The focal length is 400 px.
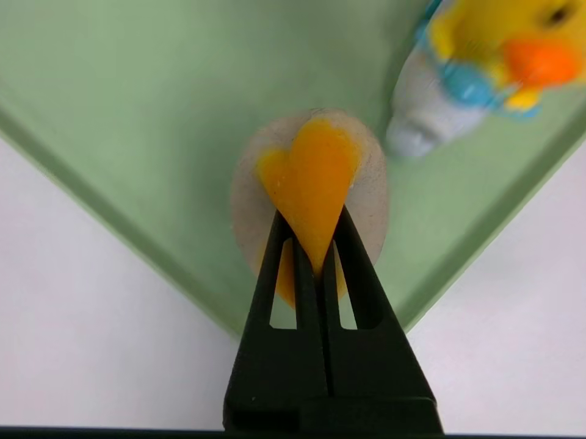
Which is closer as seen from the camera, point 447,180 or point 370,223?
point 370,223

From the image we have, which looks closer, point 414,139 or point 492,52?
point 492,52

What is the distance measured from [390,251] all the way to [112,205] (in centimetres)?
14.8

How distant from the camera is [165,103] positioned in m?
0.203

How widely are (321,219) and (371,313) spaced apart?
24 mm

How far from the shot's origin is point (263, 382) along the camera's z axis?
6.5 cm

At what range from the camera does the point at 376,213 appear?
133 millimetres

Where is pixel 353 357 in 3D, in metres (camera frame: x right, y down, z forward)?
(0.011, 0.025, 0.071)

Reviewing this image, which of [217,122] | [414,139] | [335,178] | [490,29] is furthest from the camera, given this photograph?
[217,122]

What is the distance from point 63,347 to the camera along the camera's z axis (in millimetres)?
206

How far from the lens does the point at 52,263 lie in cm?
20.4

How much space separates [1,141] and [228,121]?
0.395 feet

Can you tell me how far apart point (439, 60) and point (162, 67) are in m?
0.134

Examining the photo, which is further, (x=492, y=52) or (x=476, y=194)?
(x=476, y=194)

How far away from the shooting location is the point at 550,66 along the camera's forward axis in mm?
117

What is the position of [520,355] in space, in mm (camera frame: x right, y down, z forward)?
(125, 75, 223)

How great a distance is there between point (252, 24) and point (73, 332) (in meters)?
0.189

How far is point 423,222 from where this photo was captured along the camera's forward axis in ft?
0.702

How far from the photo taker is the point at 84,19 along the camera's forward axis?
19.8cm

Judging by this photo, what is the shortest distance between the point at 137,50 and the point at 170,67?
0.063ft

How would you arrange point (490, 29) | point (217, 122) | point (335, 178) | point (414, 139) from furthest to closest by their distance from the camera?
point (217, 122) → point (414, 139) → point (490, 29) → point (335, 178)

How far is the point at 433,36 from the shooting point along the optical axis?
0.154 metres

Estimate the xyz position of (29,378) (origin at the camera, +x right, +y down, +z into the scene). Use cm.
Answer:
(-14.3, 8.7, 20.6)
